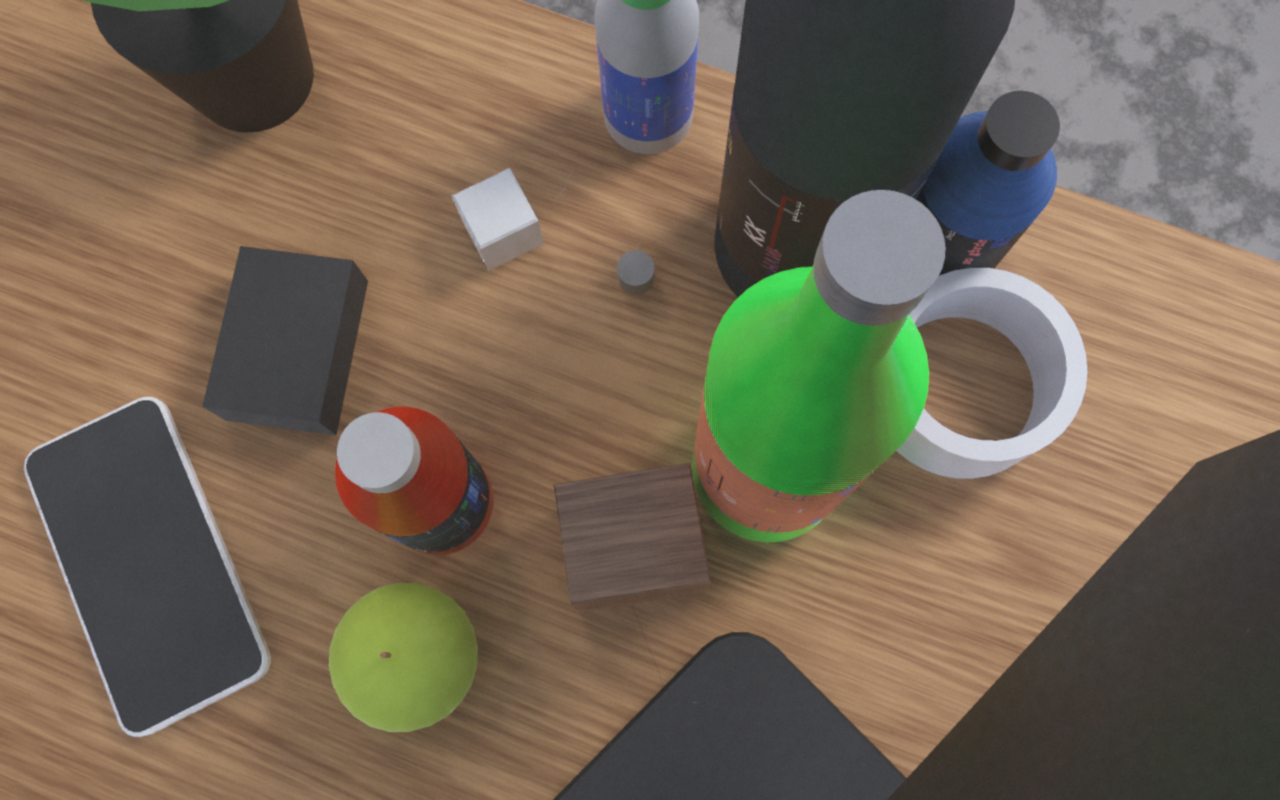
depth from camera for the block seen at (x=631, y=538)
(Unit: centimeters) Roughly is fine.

I'd say 49 cm.

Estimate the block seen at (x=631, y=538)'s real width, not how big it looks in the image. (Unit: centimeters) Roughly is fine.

Maybe 6 cm.

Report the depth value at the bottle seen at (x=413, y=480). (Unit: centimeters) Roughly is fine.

Roughly 45 cm.

